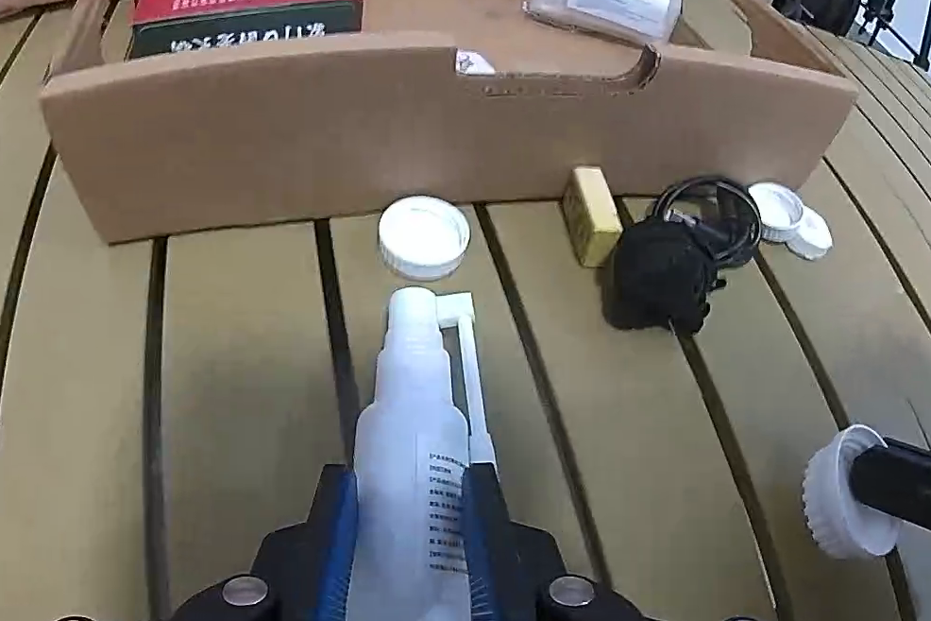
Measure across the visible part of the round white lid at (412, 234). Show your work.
Real size ≈ 2.9 cm
Edges: (379, 224), (465, 252)
Size in pixels = √((465 − 379)² + (252 − 224)²) = 90 px
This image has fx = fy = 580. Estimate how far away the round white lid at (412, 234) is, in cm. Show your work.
Depth = focal length × real size / size in pixels = 580 × 2.9 / 90 = 18.7 cm
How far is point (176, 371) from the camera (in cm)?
16.4
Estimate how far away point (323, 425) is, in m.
0.16
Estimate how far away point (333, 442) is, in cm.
15.7
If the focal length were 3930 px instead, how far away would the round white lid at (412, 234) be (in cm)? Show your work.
Depth = focal length × real size / size in pixels = 3930 × 2.9 / 90 = 126.6 cm
